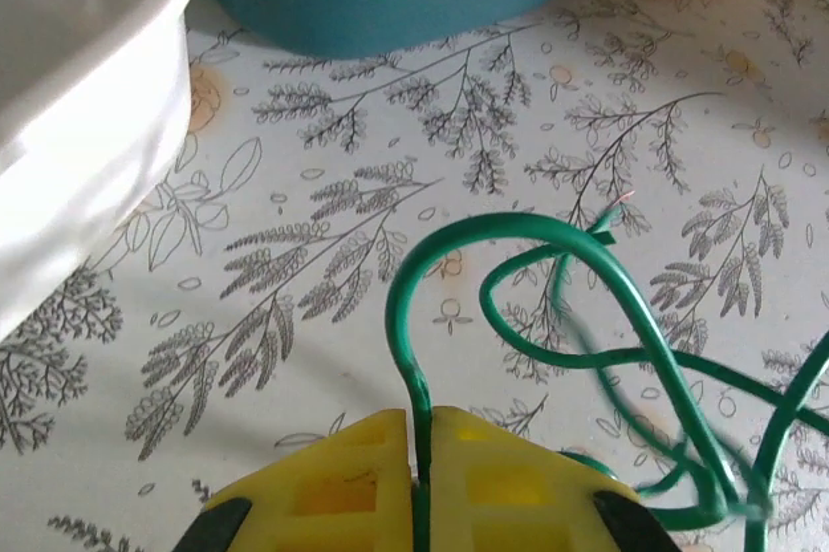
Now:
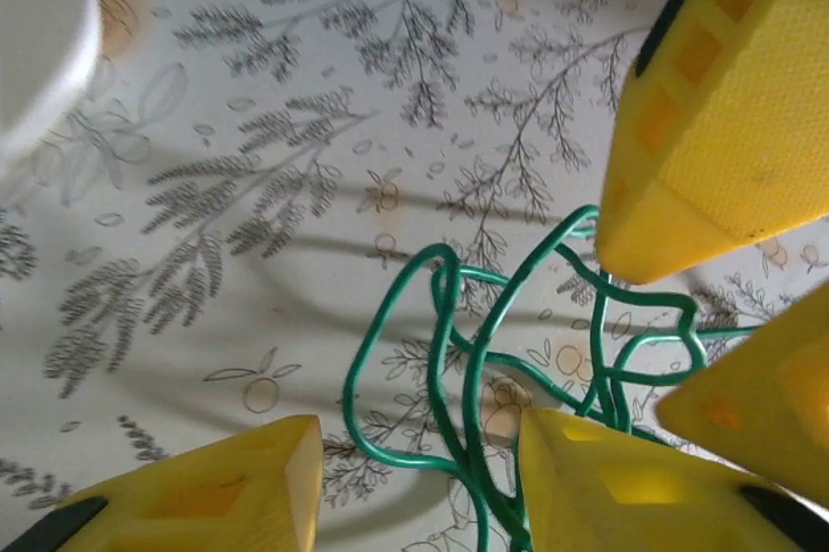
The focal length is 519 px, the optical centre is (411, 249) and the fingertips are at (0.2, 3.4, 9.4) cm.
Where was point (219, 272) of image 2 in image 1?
[290, 336]
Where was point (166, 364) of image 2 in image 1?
[239, 427]
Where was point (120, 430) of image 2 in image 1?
[193, 494]
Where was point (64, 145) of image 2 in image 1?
[152, 213]
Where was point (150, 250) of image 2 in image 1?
[226, 313]
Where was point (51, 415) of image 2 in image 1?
[128, 477]
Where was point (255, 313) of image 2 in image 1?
[324, 378]
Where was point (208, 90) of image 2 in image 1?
[283, 162]
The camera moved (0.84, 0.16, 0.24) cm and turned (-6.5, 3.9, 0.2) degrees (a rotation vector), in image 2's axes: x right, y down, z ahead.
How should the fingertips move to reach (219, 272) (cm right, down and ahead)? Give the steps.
Match in image 1: (290, 336)
Lens distortion: small
Without the rotation = (290, 336) rotated by (6.5, -3.9, -0.2) degrees = (254, 278)
Disparity in x = 254 - 219 = 35 px
Pixels from centre = 254 - 411 = -157 px
Depth = (focal length · move right - pixels from centre · move ahead) / disparity = (519 · 0.84 - (-157) · 0.24) / 35 = (435.96 - (-37.68)) / 35 = 473.64 / 35 = 13.5 cm
Right of the camera = (x - centre x) · depth / focal length = (219 - 411) · 13.5 / 519 = -5.0 cm
Down from the camera = (y - centre y) · depth / focal length = (272 - 249) · 13.5 / 519 = 0.6 cm
Offset = (right, down, depth) - fingertips = (-5.0, 0.6, 13.5) - (0.2, 3.4, 9.4) = (-5.2, -2.8, 4.1) cm
Would the fingertips close on that exact spot? no
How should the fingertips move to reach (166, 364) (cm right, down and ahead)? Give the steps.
Match in image 1: (239, 427)
Lens distortion: small
Without the rotation = (239, 427) rotated by (6.5, -3.9, -0.2) degrees = (206, 368)
Disparity in x = 206 - 166 = 40 px
Pixels from centre = 206 - 411 = -205 px
Depth = (focal length · move right - pixels from centre · move ahead) / disparity = (519 · 0.84 - (-205) · 0.24) / 40 = (435.96 - (-49.2)) / 40 = 485.16 / 40 = 12.1 cm
Right of the camera = (x - centre x) · depth / focal length = (166 - 411) · 12.1 / 519 = -5.7 cm
Down from the camera = (y - centre y) · depth / focal length = (364 - 249) · 12.1 / 519 = 2.7 cm
Offset = (right, down, depth) - fingertips = (-5.7, 2.7, 12.1) - (0.2, 3.4, 9.4) = (-5.9, -0.7, 2.7) cm
Would the fingertips close on that exact spot? no
